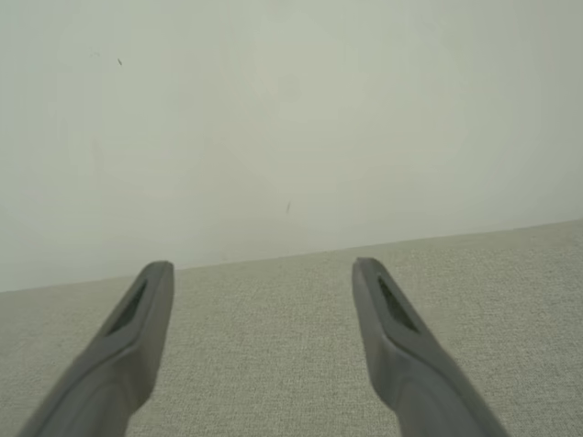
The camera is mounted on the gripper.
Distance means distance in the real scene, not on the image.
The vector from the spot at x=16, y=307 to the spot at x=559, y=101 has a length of 27.3 inches.
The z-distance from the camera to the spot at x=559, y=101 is 22.1 inches.
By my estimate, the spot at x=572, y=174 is 23.3 inches from the camera.
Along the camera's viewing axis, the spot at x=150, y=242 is 28.0 inches out.
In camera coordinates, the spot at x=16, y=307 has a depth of 19.7 inches.
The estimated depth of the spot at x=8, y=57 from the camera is 24.9 inches.
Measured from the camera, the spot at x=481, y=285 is 14.2 inches away.
